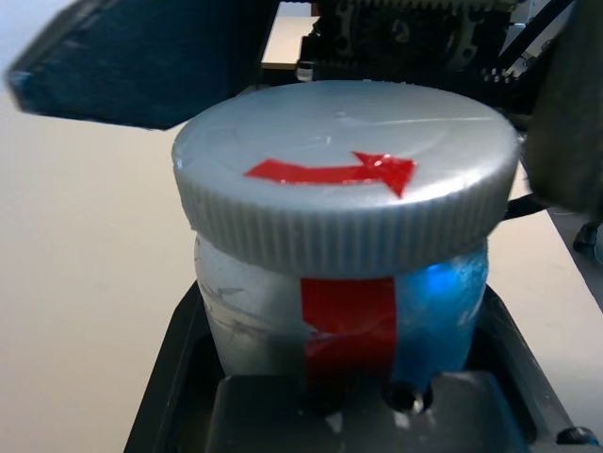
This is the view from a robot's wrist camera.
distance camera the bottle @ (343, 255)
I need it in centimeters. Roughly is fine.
6

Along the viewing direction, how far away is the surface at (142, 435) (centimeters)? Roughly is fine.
7

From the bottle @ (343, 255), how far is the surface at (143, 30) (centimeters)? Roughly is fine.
7

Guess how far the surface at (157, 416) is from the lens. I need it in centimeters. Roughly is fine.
7

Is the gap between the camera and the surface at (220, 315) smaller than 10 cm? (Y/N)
Y

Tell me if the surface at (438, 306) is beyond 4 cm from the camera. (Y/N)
Y

